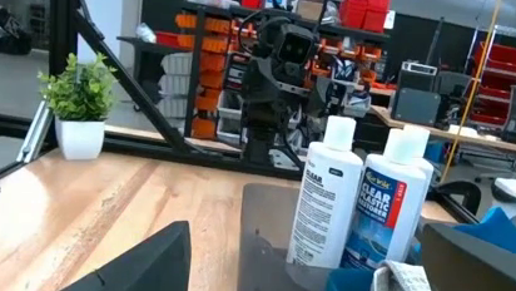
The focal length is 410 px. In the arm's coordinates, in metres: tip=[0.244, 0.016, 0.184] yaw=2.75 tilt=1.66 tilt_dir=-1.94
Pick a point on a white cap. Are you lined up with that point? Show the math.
White cap: at (340, 131)
Going straight down, the gripper lands: below the picture
Offset right in the picture ≈ 0.051 m
Offset up in the picture ≈ 0.273 m
Picture right, in the arm's axes = (cos(yaw), sin(yaw)) = (cos(2.75), sin(2.75)) = (-0.924, 0.382)
Picture up, in the arm's axes = (-sin(yaw), cos(yaw)) = (-0.382, -0.924)
Move = offset right × picture right + offset up × picture up = 0.051 × (-0.924, 0.382) + 0.273 × (-0.382, -0.924) = (-0.151, -0.233) m
New position = tip + move = (0.244, 0.016) + (-0.151, -0.233) = (0.093, -0.217) m
Length of the move = √((-0.151)² + (-0.233)²) = 0.278 m
Lined up (within 0.02 m)? 0.278 ≥ 0.02, so no
